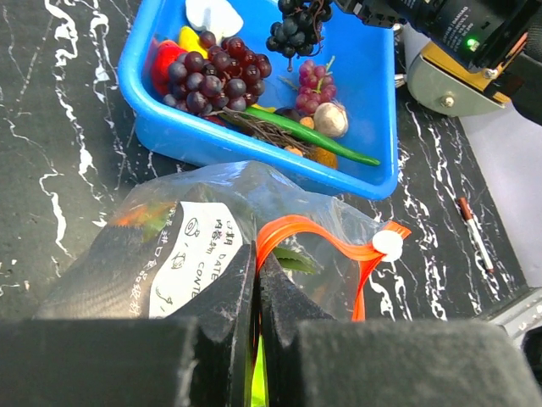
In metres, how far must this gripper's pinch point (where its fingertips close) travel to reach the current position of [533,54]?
0.261

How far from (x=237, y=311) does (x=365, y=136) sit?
1.380ft

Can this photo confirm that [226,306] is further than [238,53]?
No

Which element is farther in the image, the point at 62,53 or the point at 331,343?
the point at 62,53

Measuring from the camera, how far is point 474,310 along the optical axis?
24.27 inches

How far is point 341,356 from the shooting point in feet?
0.105

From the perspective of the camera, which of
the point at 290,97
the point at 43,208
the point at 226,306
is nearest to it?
the point at 226,306

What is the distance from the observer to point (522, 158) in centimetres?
71.9

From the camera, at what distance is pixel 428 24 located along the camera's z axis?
0.316 m

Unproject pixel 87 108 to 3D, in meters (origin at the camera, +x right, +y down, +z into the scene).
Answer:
(-0.201, -0.104, 0.396)

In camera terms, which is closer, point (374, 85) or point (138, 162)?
point (138, 162)

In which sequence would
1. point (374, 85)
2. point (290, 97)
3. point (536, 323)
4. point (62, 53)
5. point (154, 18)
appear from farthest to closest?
1. point (536, 323)
2. point (290, 97)
3. point (374, 85)
4. point (62, 53)
5. point (154, 18)

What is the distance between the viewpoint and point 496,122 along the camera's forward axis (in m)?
0.748

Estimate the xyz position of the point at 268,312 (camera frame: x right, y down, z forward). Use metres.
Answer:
(-0.001, 0.025, 0.083)

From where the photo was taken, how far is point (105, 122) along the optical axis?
0.400 meters

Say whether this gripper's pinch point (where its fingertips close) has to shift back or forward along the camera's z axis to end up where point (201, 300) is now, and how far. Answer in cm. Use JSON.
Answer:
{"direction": "back", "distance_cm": 6.0}

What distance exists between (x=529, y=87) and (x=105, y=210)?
388 mm

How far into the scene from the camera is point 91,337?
1.30 inches

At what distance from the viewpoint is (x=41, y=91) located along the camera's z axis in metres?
0.376

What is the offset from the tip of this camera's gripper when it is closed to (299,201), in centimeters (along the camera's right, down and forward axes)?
(2.0, -2.1, 3.5)

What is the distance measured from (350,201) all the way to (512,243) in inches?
16.40

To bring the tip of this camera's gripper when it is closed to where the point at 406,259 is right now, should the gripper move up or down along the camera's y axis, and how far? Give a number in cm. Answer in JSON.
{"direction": "down", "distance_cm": 6.6}

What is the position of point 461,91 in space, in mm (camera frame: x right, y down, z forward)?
(327, -193, 635)

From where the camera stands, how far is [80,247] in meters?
0.353

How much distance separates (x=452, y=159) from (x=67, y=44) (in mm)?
662

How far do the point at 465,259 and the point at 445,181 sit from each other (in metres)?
0.144

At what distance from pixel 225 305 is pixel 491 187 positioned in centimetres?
80.9
